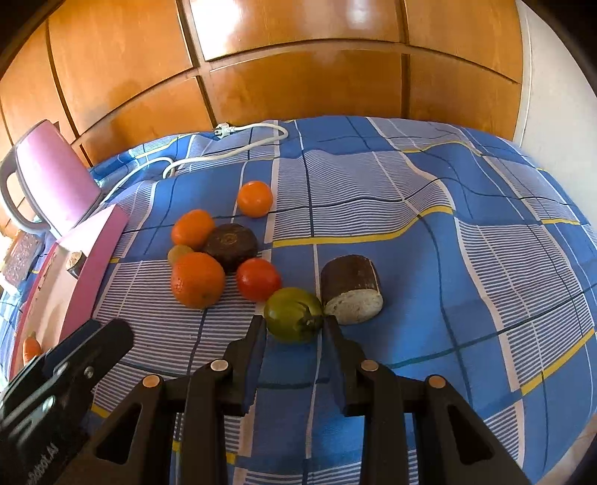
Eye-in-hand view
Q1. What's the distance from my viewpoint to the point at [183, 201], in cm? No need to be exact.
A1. Around 25 centimeters.

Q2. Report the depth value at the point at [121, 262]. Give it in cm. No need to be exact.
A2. Around 21 centimeters.

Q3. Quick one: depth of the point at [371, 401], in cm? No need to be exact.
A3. Around 6 centimeters.

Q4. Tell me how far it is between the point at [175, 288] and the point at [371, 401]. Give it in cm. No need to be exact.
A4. Around 14 centimeters.

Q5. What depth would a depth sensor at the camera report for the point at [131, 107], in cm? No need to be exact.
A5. Around 32 centimeters.

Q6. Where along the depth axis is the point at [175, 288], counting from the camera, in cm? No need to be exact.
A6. Around 14 centimeters.

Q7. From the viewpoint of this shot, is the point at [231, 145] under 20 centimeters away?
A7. No.

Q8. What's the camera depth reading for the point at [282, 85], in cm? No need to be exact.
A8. Around 34 centimeters.

